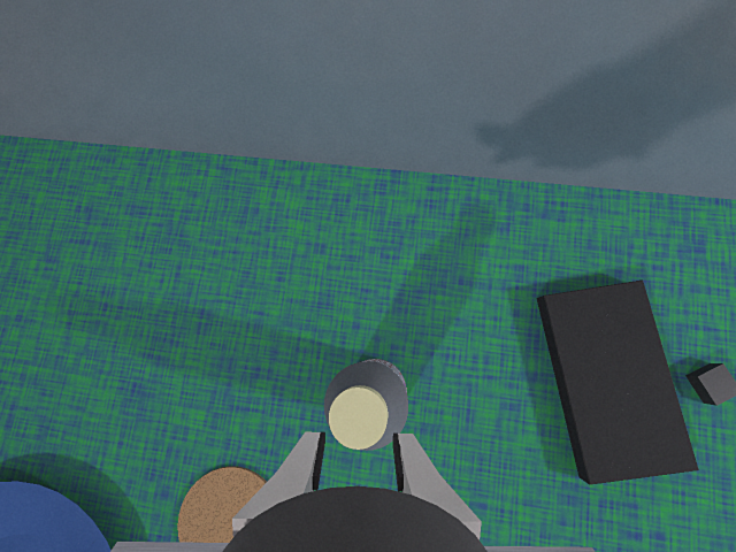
nearer to lens (the block seen at (713, 383) / the bottle seen at (366, 406)): bottle
closer to camera (the coaster seen at (216, 504) vs the spot at pixel (354, 382)): spot at pixel (354, 382)
sensor-to-box seen at (615, 384) distance (cm): 32.1
the coaster seen at (216, 504) ↔ the bottle seen at (366, 406) distance (cm): 23.5
sensor-to-spot at pixel (608, 102) distance (cm): 25.7
the spot at pixel (704, 485) range from camera (cm): 32.0
spatial distance the block seen at (713, 383) to the spot at pixel (590, 254) (cm): 13.8
